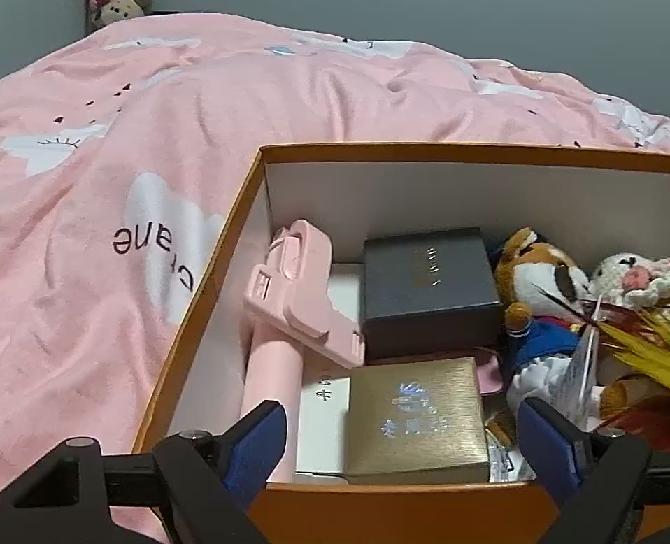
[request] How much farther into the scene does pixel (103, 349) lie than pixel (569, 521) (centimeters)?
[reply] Roughly 19.8 centimeters
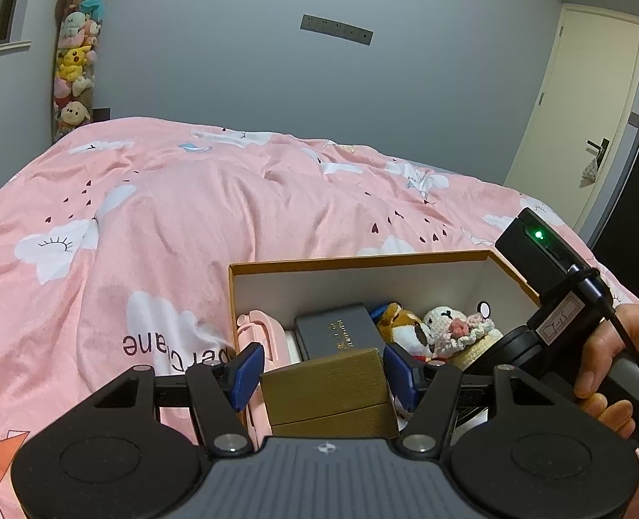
[request] How much farther into the scene does pixel (443, 138) lie than pixel (300, 202) (centimeters)?
[reply] Roughly 165.3 centimeters
